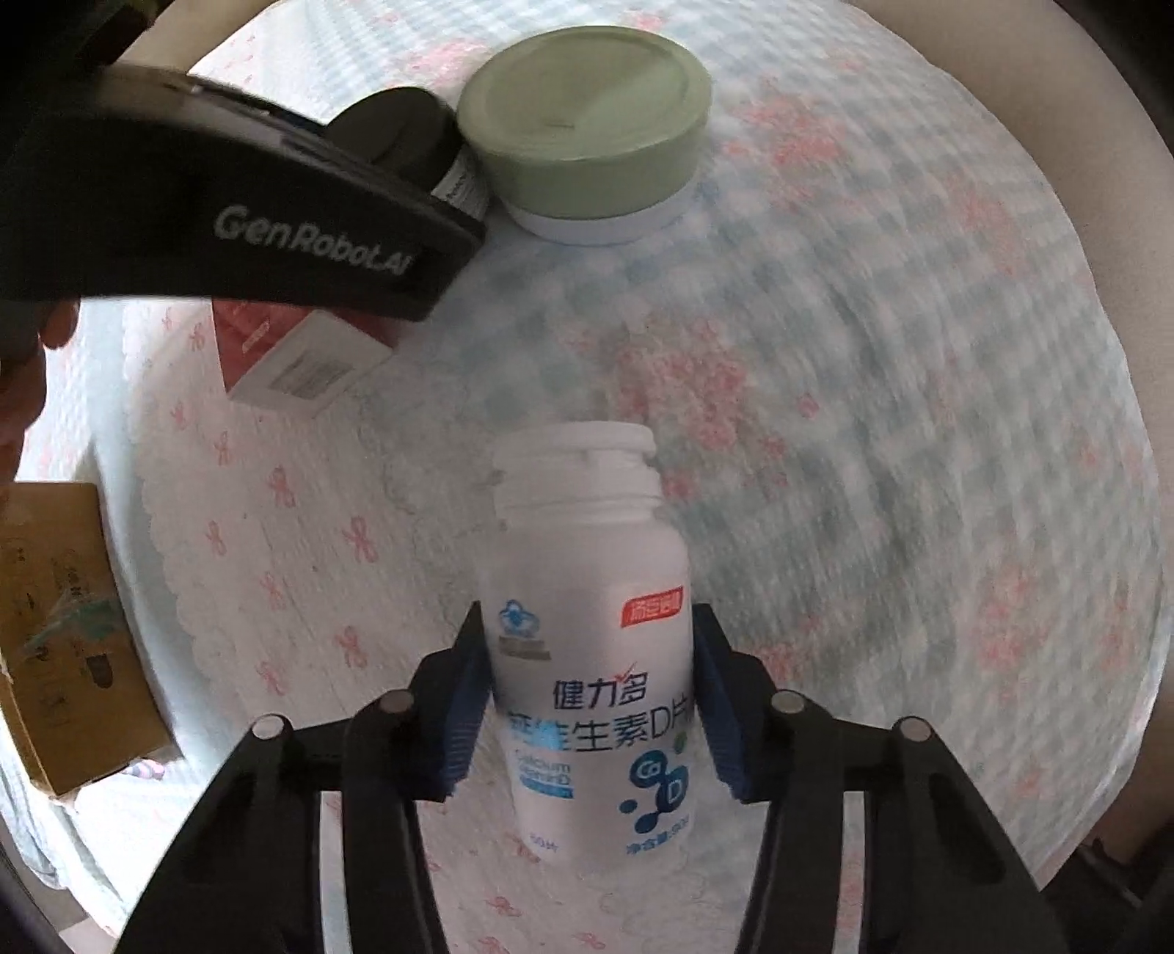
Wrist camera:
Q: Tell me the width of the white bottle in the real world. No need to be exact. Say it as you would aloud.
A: four centimetres
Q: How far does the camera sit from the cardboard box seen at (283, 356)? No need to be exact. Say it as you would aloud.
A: nine centimetres
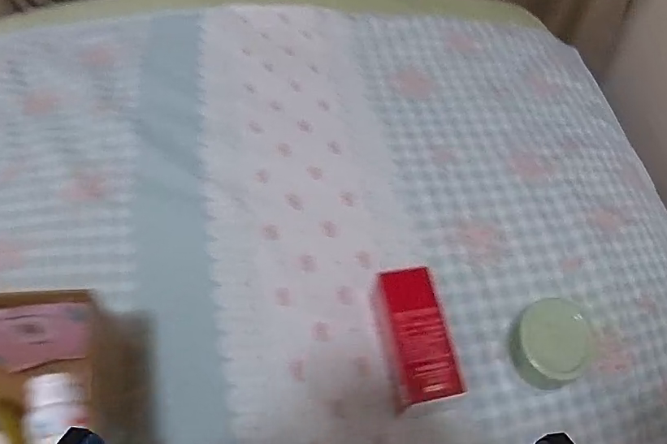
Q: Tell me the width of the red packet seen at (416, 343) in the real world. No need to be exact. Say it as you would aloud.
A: five centimetres
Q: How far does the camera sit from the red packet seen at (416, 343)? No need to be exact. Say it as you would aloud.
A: thirty-five centimetres
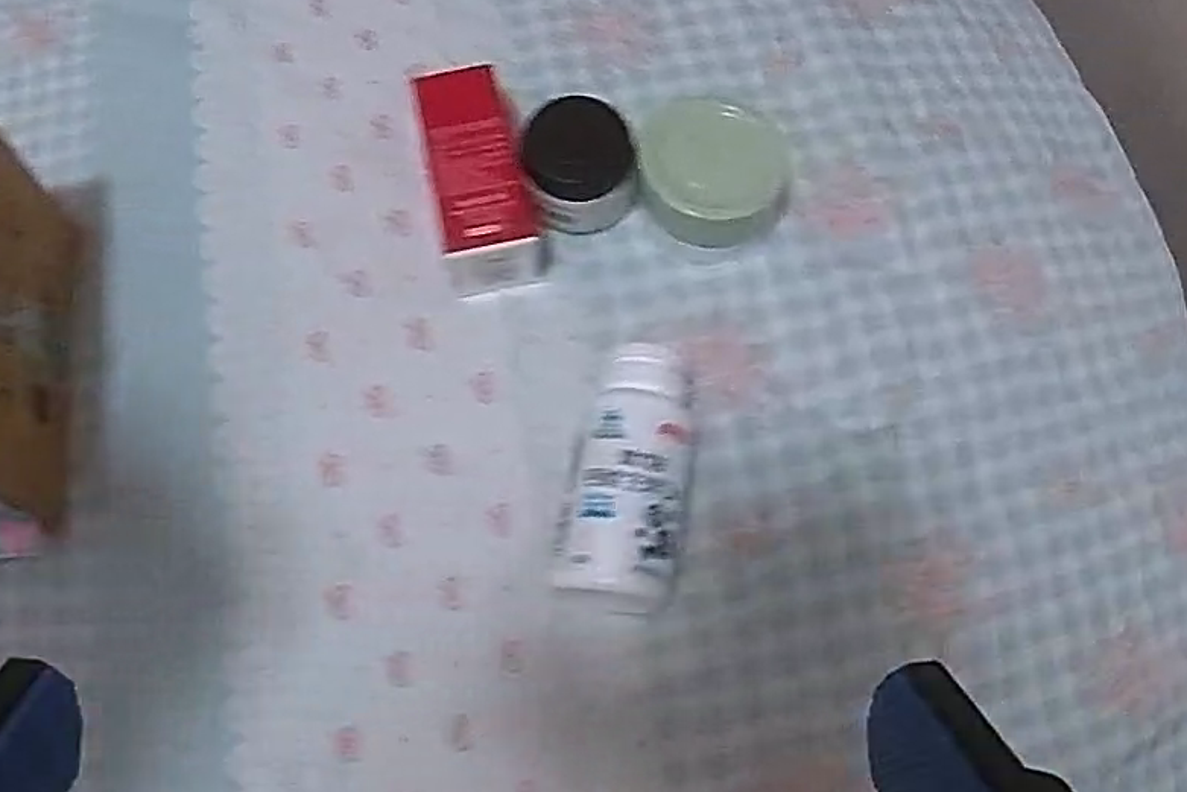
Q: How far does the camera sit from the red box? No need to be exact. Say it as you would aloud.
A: forty-three centimetres
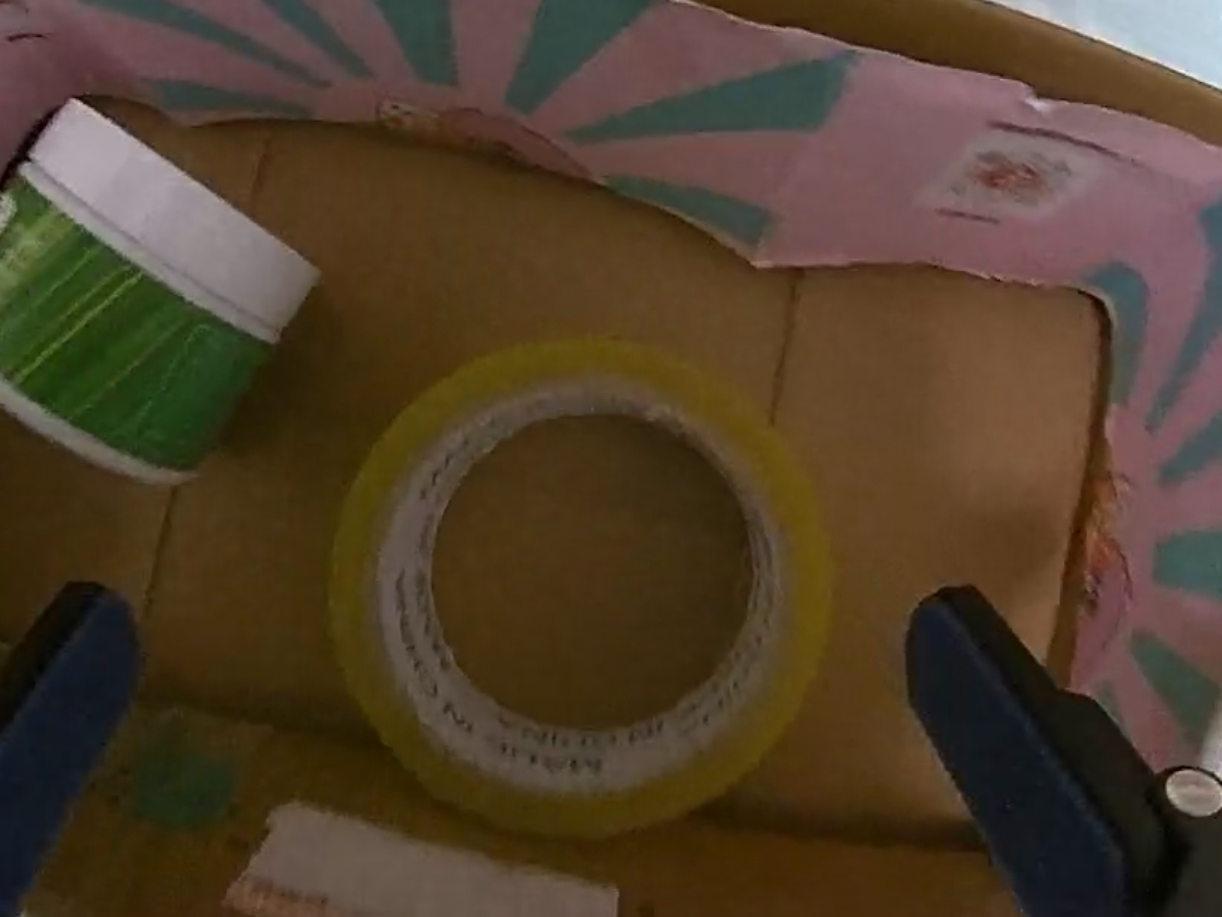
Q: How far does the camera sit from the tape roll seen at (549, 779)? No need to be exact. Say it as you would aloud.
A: sixteen centimetres
